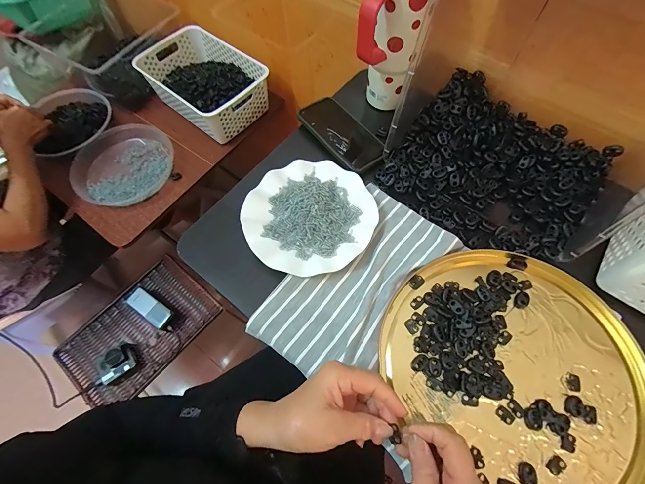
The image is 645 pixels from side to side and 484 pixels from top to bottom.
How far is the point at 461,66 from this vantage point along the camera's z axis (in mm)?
492

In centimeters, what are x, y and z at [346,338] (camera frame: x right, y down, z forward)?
(3.0, 12.0, 39.1)

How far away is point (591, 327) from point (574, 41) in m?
0.361

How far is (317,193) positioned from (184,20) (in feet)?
2.634

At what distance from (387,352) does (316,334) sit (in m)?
0.091

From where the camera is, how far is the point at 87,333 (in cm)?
84.4

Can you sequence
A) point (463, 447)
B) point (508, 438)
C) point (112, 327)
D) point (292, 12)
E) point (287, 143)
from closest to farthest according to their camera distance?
point (463, 447), point (508, 438), point (287, 143), point (292, 12), point (112, 327)

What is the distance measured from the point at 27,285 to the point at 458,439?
3.231ft

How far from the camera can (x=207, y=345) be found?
118.8 cm

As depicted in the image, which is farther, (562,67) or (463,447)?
(562,67)

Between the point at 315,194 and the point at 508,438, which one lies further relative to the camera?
the point at 315,194

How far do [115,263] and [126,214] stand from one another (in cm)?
66.6

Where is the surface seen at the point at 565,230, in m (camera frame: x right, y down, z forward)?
(0.324, -0.015, 0.418)

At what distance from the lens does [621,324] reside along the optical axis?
0.379 m

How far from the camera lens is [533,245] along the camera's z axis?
0.425 metres

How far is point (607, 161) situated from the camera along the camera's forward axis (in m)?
0.432

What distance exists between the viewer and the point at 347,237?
17.15 inches

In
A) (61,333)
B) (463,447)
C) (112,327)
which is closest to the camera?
(463,447)

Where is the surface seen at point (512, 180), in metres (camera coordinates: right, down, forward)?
(0.282, -0.092, 0.464)

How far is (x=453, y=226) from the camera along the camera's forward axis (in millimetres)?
450

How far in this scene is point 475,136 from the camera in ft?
1.532

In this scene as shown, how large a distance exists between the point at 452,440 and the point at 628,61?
1.580ft
